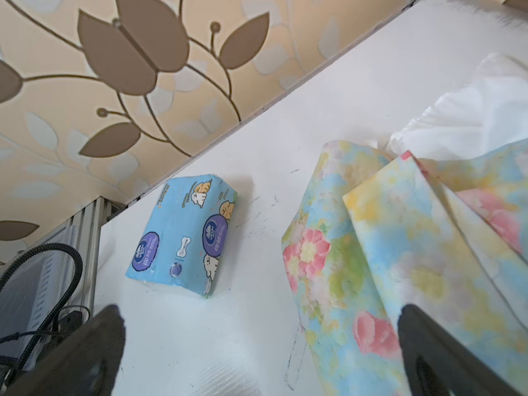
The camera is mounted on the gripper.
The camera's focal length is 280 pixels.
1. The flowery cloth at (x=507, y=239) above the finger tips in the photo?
Yes.
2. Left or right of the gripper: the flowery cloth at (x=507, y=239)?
Easy: right.
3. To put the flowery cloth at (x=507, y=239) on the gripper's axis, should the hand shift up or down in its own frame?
Move the gripper down.
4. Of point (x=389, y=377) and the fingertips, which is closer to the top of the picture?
The fingertips are closer to the top edge than point (x=389, y=377).
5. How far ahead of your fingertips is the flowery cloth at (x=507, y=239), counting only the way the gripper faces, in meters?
0.096 meters in the pointing direction.
